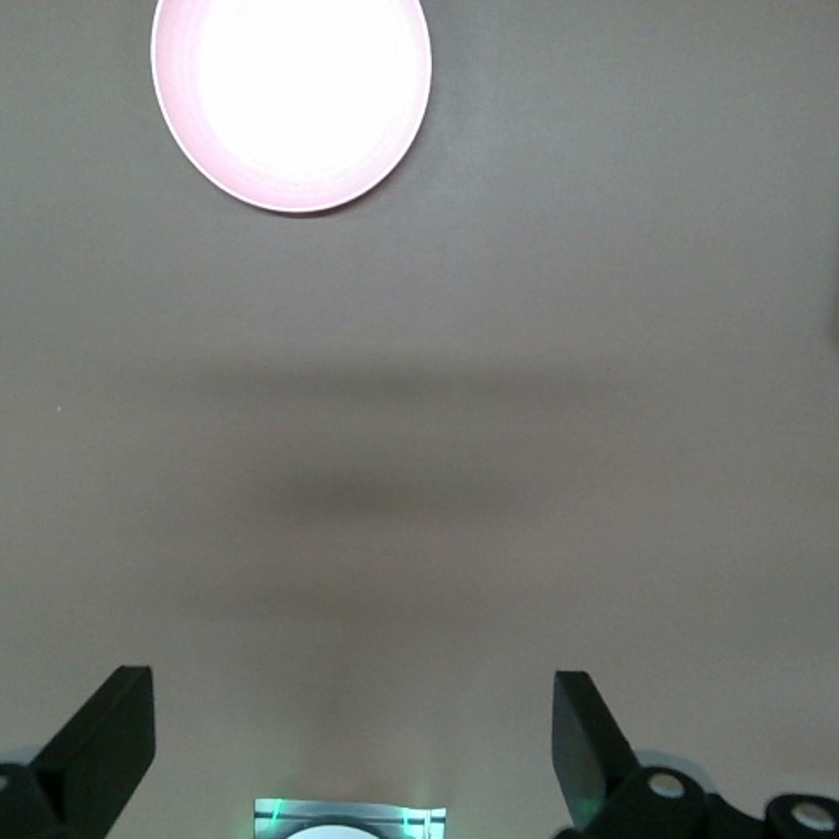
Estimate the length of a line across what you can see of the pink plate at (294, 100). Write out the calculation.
True size ≈ 18.8 cm
Edge pixels: (161, 106), (425, 106)
Size in the image = 425 − 161 = 264 px
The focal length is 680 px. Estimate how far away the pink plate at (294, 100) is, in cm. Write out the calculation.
Distance = focal length × true size / size in the image = 680 × 18.8 / 264 = 48.4 cm
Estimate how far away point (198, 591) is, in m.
0.620
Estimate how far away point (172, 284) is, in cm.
53.8
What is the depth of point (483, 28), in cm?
48.5
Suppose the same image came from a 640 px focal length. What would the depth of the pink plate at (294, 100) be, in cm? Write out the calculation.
Distance = focal length × true size / size in the image = 640 × 18.8 / 264 = 45.6 cm
